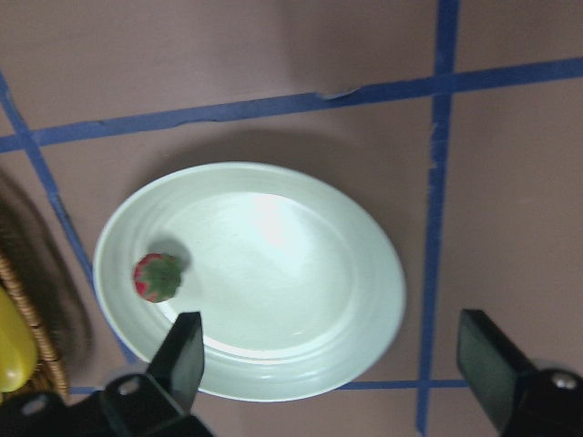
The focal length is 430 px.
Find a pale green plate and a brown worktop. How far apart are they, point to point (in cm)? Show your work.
Pale green plate: at (292, 264), depth ≈ 27.5 cm
Brown worktop: at (229, 55), depth ≈ 21.5 cm
Gap across the image ≈ 11.7 cm
Depth gap = 27.5 - 21.5 = 6.0 cm
Distance = √(gap across the image² + depth gap²) = √(11.7² + 6.0²) = 13.1 cm
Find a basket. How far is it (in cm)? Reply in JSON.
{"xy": [42, 338], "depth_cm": 28.6}
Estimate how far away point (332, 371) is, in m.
0.31
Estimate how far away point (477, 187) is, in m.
0.24
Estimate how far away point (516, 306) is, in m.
0.29
